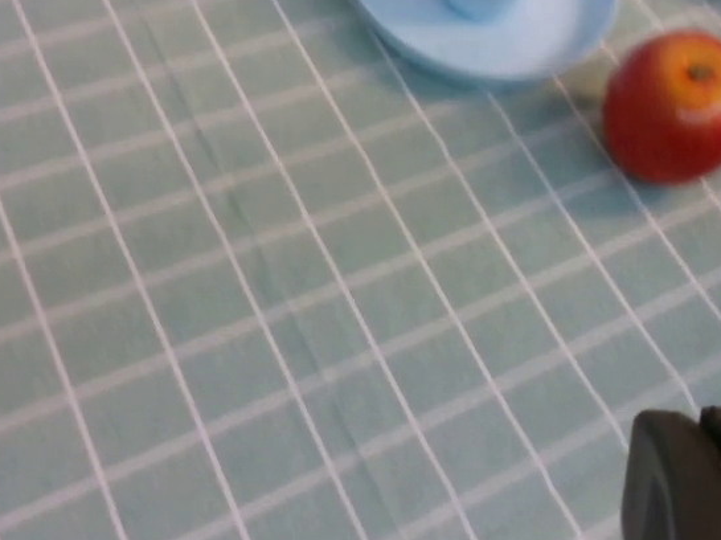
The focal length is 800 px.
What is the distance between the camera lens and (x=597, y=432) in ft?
1.52

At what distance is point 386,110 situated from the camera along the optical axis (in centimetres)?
54.9

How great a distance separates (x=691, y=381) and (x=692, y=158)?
0.14 metres

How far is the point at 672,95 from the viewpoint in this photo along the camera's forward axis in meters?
0.48

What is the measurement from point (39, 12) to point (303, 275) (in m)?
0.26

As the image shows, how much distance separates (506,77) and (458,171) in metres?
0.07

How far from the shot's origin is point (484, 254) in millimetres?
511

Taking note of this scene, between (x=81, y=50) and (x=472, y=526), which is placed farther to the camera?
(x=81, y=50)

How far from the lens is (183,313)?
0.48 meters

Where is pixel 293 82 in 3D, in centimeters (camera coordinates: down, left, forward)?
(-12.8, 4.6, 55.1)

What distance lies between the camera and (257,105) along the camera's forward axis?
1.777ft

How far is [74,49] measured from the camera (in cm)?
55.0

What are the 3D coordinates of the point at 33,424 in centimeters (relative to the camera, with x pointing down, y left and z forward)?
(8.2, 17.2, 43.6)

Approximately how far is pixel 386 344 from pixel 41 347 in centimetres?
19.3

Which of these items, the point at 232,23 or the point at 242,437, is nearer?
the point at 242,437

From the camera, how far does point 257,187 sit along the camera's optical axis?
51.8cm

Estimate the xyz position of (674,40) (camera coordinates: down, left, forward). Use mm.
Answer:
(-142, -194, 494)

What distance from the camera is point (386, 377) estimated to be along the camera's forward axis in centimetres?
46.7

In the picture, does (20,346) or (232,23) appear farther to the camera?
(232,23)

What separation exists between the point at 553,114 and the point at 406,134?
10.8cm

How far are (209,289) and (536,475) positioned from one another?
21.9 centimetres
